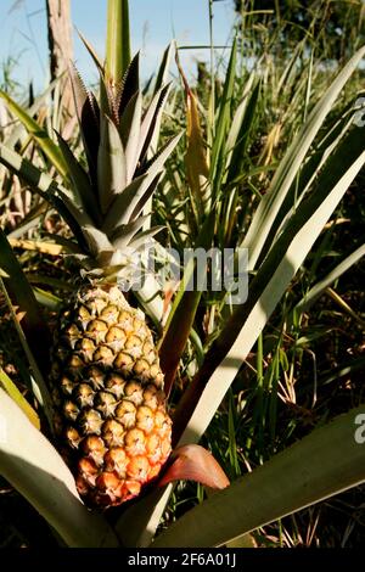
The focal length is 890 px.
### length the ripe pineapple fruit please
Along its longest axis, the ripe pineapple fruit measures 36.6 cm.

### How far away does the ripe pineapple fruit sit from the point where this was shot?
The ripe pineapple fruit has a depth from the camera of 73.8 cm.

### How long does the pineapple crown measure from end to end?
Lengthwise, the pineapple crown comes in at around 18.6 cm.

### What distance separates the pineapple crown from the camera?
Along the camera's viewing axis, the pineapple crown is 71.7 cm out.

